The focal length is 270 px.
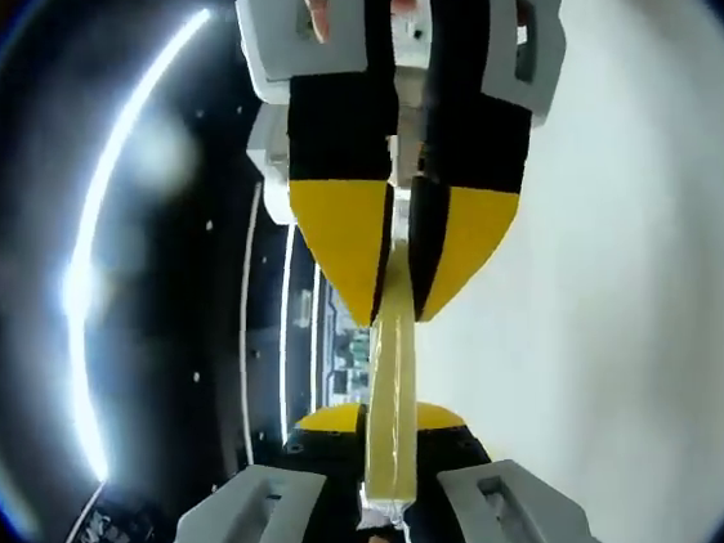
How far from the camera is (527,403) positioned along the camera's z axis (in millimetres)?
123

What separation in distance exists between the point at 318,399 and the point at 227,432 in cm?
260.2

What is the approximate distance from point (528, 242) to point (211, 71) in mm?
3626

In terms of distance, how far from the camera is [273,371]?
4229 mm

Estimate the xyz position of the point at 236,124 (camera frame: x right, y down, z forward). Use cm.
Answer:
(-166.6, -192.0, 293.4)

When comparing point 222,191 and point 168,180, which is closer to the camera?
point 168,180

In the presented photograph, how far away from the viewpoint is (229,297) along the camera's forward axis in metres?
3.20

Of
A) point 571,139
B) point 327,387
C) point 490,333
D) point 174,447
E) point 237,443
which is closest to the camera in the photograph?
point 571,139

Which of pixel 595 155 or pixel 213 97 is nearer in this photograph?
pixel 595 155

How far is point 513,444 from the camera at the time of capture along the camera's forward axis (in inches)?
4.99

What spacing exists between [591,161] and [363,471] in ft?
0.48

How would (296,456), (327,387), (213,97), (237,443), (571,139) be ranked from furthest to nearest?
(327,387)
(237,443)
(213,97)
(571,139)
(296,456)

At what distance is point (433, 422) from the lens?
7.7 cm

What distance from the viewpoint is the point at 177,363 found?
215.3cm

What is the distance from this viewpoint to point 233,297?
10.797 feet

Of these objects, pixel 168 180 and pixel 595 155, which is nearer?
pixel 595 155

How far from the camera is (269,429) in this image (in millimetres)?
3850

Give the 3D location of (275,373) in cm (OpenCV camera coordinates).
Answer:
(-149.1, 172.9, 425.9)

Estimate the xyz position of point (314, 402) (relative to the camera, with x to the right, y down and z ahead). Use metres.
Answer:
(-0.989, 2.672, 5.108)

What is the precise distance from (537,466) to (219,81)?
12.489 feet

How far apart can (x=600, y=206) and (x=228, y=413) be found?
3.81 meters

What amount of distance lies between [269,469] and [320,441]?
20mm

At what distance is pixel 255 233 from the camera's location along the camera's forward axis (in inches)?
149.20
